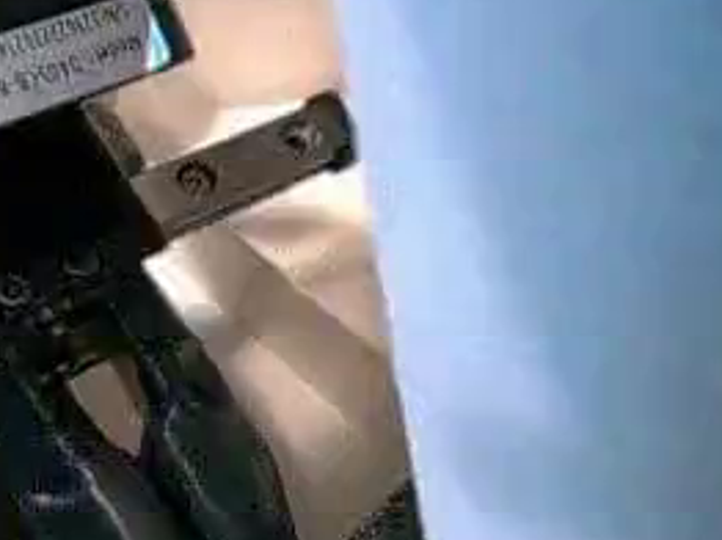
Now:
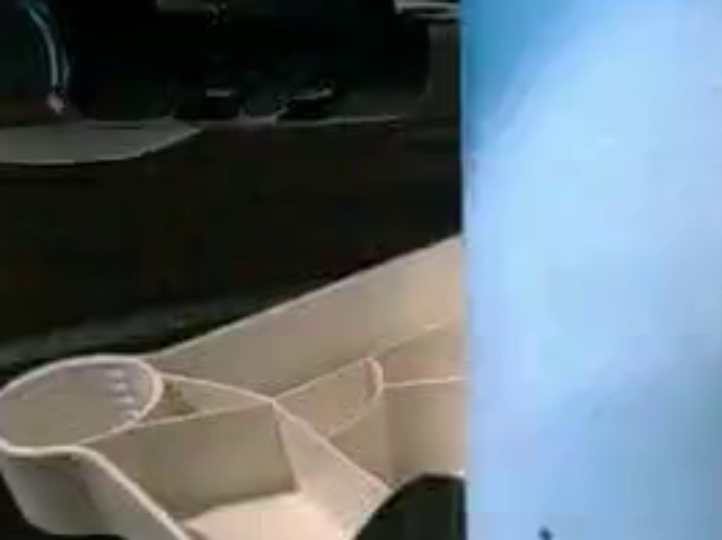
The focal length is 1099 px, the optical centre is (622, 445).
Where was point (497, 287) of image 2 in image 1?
moved
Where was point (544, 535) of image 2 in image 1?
moved
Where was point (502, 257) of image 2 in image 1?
moved
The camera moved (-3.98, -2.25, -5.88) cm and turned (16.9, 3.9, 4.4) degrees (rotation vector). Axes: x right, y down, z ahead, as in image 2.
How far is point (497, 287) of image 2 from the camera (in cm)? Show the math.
Same point in image 1: it moved, so can't triangulate
Depth ≈ 6.6 cm
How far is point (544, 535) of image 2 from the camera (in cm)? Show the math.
Same point in image 1: it moved, so can't triangulate
Depth ≈ 6.8 cm
